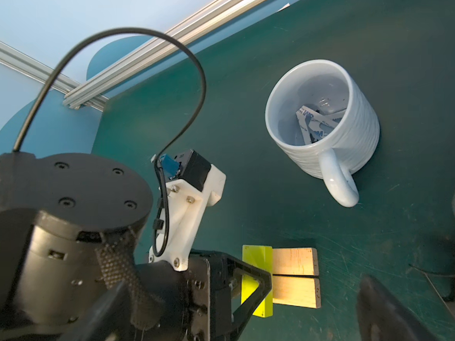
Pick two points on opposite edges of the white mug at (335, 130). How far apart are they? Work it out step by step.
True span ~ 12.1 cm
Edge pixels: (280, 79), (367, 160)
Span in the image = sqrt((367 - 280)**2 + (160 - 79)**2) = 119 px
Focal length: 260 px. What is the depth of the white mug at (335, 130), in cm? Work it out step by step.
Distance = focal length * true span / span in the image = 260 * 12.1 / 119 = 26.4 cm
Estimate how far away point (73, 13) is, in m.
0.536
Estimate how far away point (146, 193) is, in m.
0.143
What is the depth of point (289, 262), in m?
0.284
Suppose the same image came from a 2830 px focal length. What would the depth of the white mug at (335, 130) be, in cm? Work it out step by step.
Distance = focal length * true span / span in the image = 2830 * 12.1 / 119 = 287.8 cm
